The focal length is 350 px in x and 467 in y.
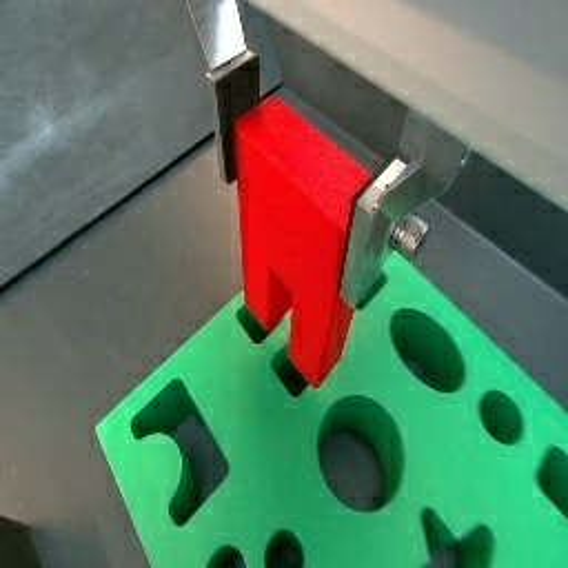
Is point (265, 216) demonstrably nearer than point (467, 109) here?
No

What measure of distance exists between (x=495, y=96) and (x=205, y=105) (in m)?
0.399

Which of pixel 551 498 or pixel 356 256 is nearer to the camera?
pixel 356 256

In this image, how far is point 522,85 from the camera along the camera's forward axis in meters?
0.059

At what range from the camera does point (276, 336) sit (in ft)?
0.799

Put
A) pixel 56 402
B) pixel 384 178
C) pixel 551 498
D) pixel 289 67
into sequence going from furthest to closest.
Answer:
1. pixel 289 67
2. pixel 56 402
3. pixel 551 498
4. pixel 384 178

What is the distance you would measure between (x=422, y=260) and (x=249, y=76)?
0.249 meters

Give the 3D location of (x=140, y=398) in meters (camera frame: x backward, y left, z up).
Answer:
(-0.226, 0.089, -0.056)

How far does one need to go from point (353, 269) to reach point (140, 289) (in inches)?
10.09

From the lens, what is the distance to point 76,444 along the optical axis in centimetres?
26.3

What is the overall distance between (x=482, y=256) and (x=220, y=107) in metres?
0.297

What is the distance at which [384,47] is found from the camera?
74mm

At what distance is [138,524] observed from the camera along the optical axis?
0.193m

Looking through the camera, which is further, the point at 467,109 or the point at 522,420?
the point at 522,420

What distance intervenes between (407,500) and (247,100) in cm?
18.0

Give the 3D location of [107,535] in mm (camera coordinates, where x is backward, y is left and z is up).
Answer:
(-235, 117, -130)

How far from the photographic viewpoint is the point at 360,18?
0.250ft

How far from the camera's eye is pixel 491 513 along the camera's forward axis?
0.626 ft

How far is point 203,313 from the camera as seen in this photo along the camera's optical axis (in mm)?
311

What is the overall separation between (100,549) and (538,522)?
268mm

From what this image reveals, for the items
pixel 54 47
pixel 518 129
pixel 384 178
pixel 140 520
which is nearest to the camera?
pixel 518 129

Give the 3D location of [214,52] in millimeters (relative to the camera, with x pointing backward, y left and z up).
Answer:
(-131, 24, 66)

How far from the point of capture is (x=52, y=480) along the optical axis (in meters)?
0.252
